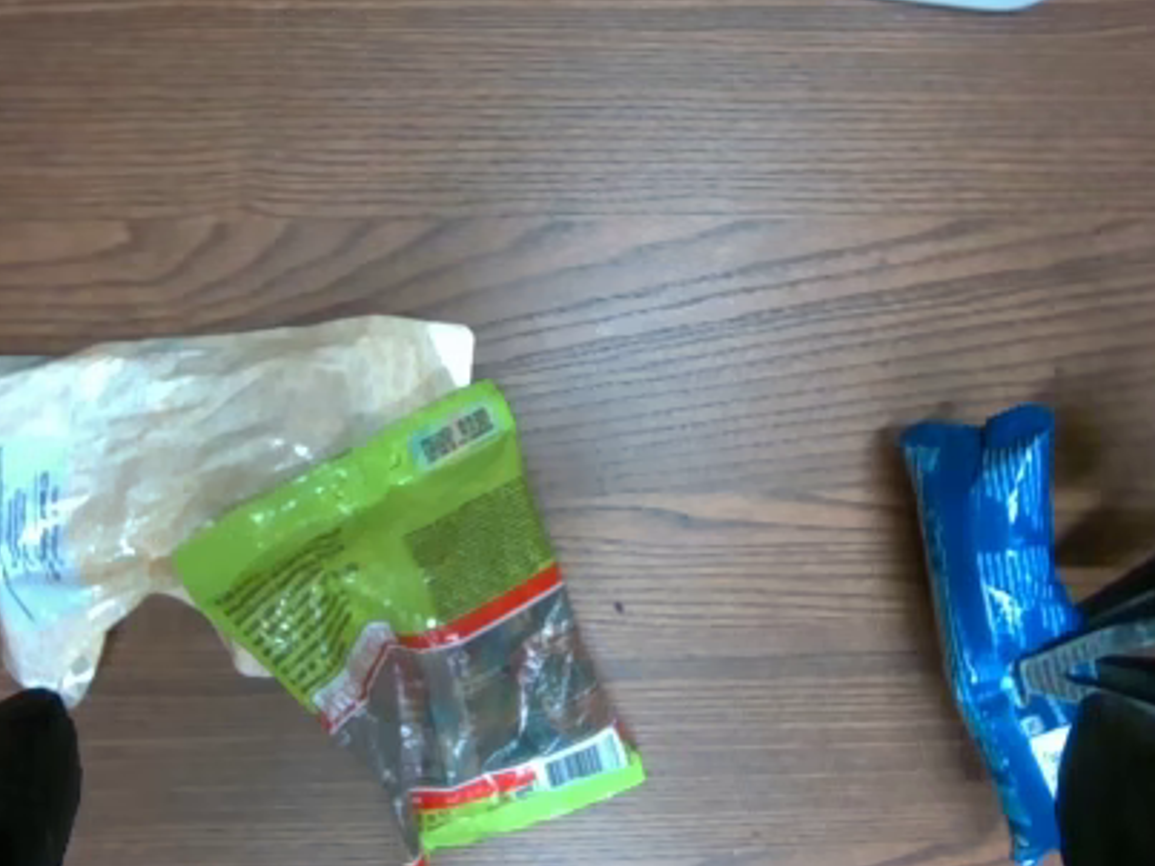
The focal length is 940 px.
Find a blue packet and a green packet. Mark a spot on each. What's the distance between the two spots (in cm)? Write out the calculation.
Blue packet: pixel (981, 468), depth ~ 35.9 cm
Green packet: pixel (374, 574), depth ~ 37.0 cm
Gap across the image ~ 24.0 cm
Depth gap = 37.0 - 35.9 = 1.1 cm
Straight-line distance = sqrt(gap across the image**2 + depth gap**2) = sqrt(24.0**2 + 1.1**2) = 24.0 cm
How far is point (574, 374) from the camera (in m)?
0.406
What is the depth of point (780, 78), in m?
0.407
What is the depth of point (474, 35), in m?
0.398
